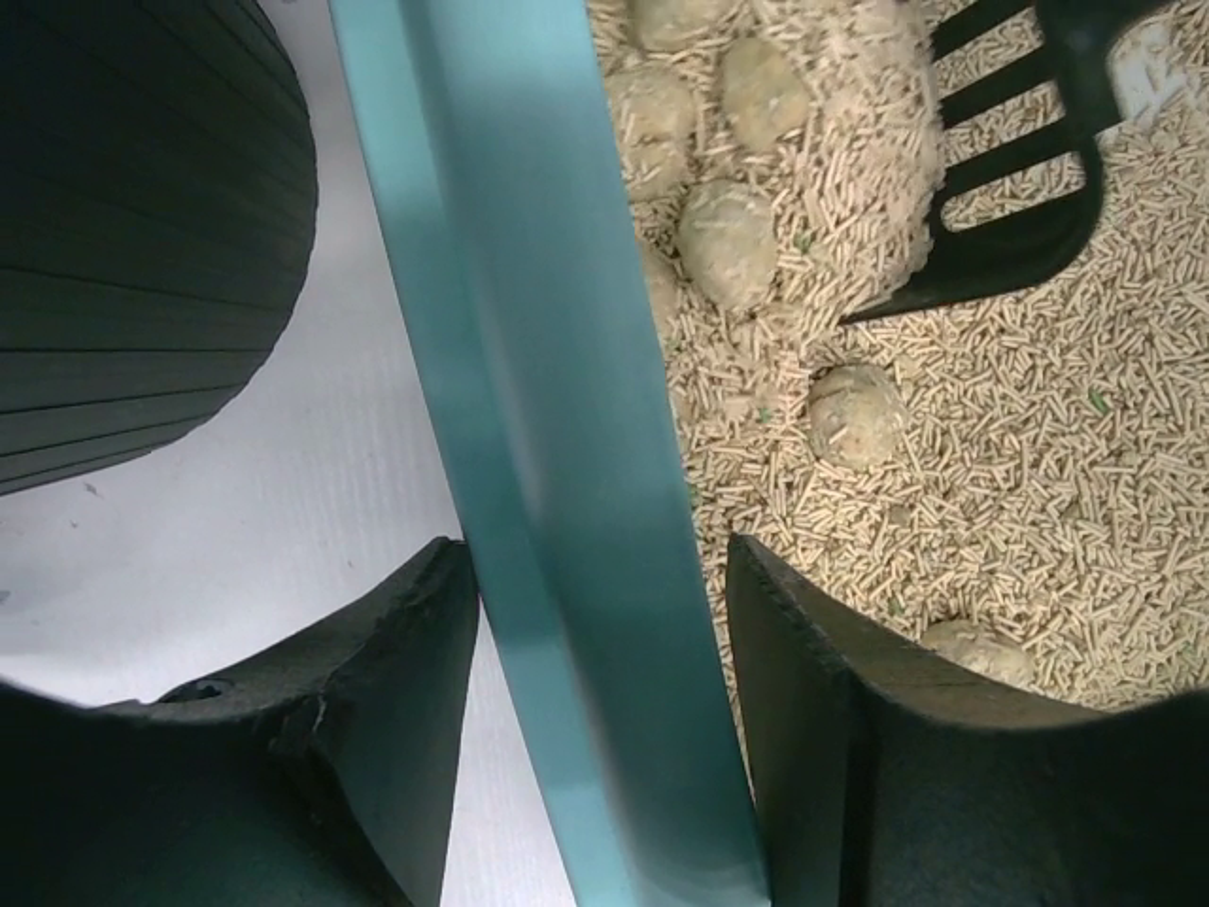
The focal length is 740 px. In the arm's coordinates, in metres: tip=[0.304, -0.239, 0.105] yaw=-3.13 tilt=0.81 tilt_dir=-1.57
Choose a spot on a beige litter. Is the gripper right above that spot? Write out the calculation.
Beige litter: pixel (1039, 511)
Where the gripper would land: (605, 550)
Offset right in the picture: about 0.124 m
Offset up in the picture: about 0.001 m
Picture right, in the arm's axes = (cos(yaw), sin(yaw)) = (cos(-3.13), sin(-3.13)) = (-1.000, -0.012)
Picture up, in the arm's axes = (-sin(yaw), cos(yaw)) = (0.012, -1.000)
Move = offset right * picture right + offset up * picture up = 0.124 * (-1.000, -0.012) + 0.001 * (0.012, -1.000) = (-0.124, -0.002) m
New position = tip + move = (0.304, -0.239) + (-0.124, -0.002) = (0.180, -0.241) m
Distance to move = sqrt((-0.124)^2 + (-0.002)^2) = 0.124 m
Lined up (within 0.02 m)? 0.124 >= 0.02, so no
